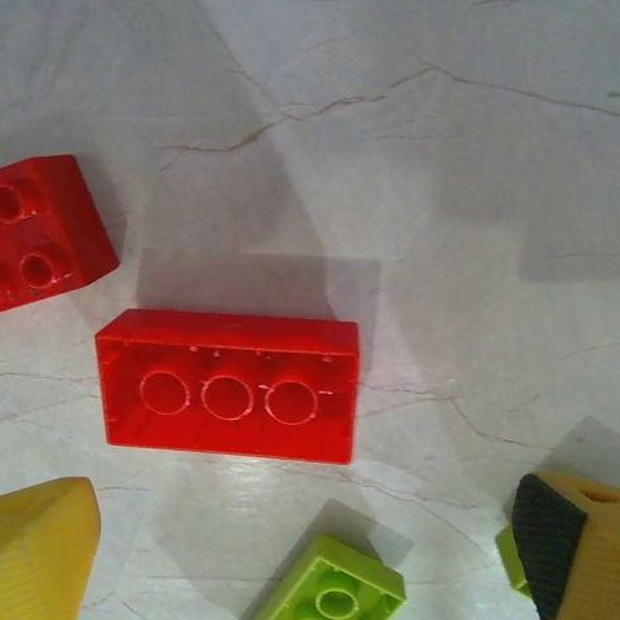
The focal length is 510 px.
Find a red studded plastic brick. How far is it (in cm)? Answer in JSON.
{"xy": [257, 386], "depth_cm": 12.5}
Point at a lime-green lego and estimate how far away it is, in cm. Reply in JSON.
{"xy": [335, 581], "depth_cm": 15.6}
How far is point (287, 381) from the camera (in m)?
0.122
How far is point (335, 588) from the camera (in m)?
0.154
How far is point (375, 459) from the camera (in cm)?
15.4
